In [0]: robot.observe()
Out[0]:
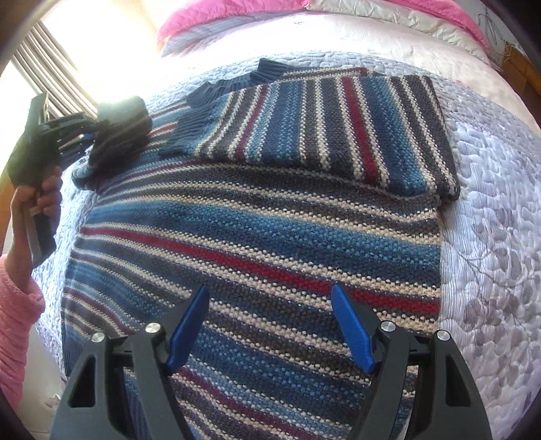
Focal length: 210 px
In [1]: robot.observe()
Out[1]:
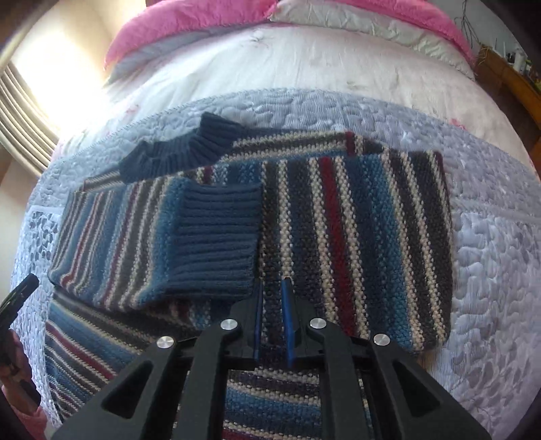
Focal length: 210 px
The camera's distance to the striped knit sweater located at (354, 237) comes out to 145 millimetres.
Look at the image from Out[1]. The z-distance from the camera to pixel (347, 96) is 213 millimetres.
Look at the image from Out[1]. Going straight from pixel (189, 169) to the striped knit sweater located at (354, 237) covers 174 millimetres.
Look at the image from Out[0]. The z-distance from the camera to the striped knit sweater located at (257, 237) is 163 millimetres.
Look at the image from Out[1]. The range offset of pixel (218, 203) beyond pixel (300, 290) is 31 millimetres.
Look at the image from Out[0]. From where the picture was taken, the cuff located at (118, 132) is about 239 millimetres away.
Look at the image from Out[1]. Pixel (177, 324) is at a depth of 147 millimetres.
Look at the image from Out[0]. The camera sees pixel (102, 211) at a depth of 268 millimetres.
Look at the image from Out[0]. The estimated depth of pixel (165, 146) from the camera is 266 millimetres.
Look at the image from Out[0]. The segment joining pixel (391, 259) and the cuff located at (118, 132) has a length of 389 millimetres.
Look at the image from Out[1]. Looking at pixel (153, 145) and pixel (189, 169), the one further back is pixel (153, 145).
